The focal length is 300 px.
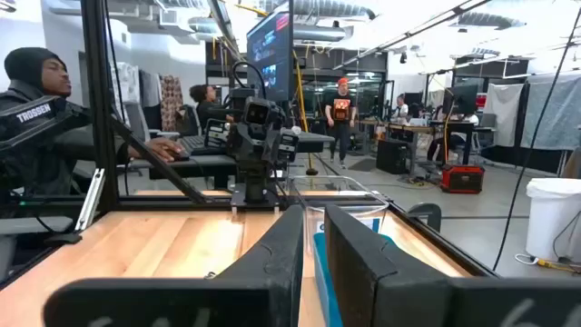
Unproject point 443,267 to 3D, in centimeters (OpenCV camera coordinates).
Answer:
(26.3, 17.5, 49.9)

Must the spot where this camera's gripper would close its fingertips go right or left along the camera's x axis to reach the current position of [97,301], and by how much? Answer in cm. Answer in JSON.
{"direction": "left", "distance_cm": 3.4}

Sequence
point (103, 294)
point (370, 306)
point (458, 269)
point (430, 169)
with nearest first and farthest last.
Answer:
1. point (103, 294)
2. point (370, 306)
3. point (458, 269)
4. point (430, 169)

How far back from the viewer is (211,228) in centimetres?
60.6

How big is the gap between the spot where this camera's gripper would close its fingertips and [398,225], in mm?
606

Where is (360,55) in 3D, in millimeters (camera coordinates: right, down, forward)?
(1271, -1941, 5226)

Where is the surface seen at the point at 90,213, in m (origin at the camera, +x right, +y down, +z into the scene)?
(-0.408, 0.100, 0.597)

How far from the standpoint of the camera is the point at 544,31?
4.411 metres

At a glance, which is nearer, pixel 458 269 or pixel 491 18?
pixel 458 269

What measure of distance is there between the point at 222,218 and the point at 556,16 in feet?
18.895

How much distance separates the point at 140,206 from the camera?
681mm

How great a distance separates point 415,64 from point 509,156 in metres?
2.138

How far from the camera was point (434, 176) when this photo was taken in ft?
13.116

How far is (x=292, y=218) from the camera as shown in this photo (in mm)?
93

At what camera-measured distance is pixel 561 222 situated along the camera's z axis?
1.930 m

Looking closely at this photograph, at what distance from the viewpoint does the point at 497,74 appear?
4.892 meters

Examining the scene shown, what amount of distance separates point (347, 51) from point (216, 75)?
2360mm

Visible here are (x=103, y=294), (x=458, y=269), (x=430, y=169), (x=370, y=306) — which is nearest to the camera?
(x=103, y=294)

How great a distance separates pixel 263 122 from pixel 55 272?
1.332ft

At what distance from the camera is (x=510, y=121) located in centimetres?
431.6

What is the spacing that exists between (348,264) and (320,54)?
219.56 inches

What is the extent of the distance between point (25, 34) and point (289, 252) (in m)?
5.222

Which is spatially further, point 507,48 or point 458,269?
point 507,48

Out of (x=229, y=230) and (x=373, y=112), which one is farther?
(x=373, y=112)

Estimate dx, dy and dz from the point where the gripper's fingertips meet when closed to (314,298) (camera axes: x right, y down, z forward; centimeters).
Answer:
(2.3, 16.2, 28.8)

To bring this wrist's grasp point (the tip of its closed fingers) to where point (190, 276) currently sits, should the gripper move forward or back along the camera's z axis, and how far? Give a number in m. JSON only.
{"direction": "forward", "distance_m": 0.330}

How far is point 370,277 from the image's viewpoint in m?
0.065
